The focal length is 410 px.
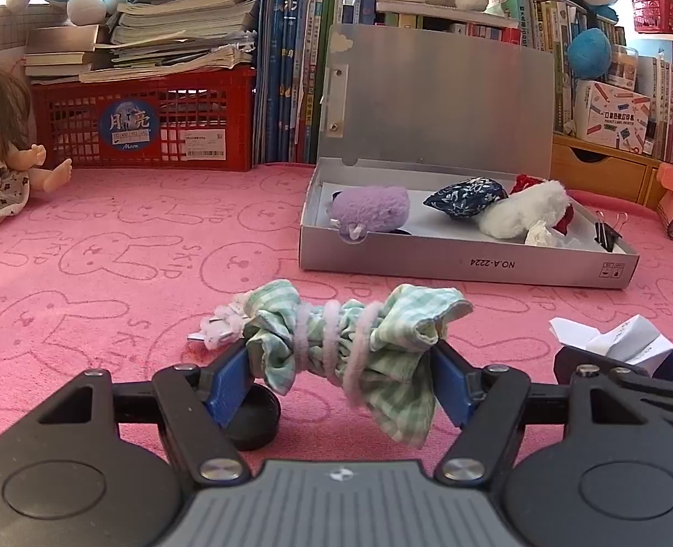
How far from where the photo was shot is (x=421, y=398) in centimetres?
13.1

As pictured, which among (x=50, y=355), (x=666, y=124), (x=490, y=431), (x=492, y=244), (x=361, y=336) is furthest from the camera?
(x=666, y=124)

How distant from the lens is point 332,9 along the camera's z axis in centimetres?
47.0

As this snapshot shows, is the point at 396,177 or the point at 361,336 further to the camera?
the point at 396,177

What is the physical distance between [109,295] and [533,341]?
11.46 inches

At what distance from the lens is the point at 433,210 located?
436 millimetres

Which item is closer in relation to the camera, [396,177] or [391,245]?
[391,245]

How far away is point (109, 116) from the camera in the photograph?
0.507m

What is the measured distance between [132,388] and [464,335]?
0.676 ft

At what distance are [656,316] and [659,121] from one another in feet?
1.412

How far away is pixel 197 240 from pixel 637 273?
0.436 m

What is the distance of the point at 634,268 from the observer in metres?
0.298

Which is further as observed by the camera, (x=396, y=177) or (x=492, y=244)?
(x=396, y=177)

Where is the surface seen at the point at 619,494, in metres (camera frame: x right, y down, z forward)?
(0.044, 0.036, 0.046)

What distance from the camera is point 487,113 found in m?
0.491

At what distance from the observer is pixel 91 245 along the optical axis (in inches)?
12.61

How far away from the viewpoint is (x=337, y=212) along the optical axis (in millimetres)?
344

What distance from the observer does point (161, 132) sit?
0.518 metres

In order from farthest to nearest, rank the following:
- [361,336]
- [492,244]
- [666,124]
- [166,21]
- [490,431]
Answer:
[666,124] > [166,21] > [492,244] > [361,336] > [490,431]

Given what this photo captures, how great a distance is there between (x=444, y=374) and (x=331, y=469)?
68 mm

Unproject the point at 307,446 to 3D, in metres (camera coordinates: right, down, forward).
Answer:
(-0.013, 0.078, 0.172)

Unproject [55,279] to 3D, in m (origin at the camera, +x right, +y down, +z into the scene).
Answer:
(-0.221, 0.008, 0.268)

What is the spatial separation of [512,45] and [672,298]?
384mm
